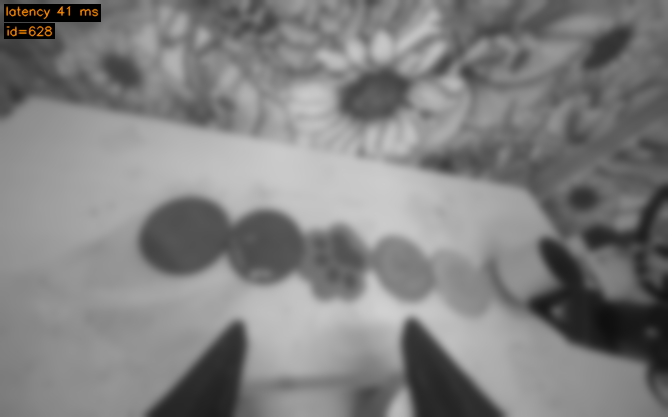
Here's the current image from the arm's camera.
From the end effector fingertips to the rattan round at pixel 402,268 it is 331 mm.
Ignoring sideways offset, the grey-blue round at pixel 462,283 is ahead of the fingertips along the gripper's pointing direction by 238 mm.
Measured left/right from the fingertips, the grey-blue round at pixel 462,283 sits 240 mm right.
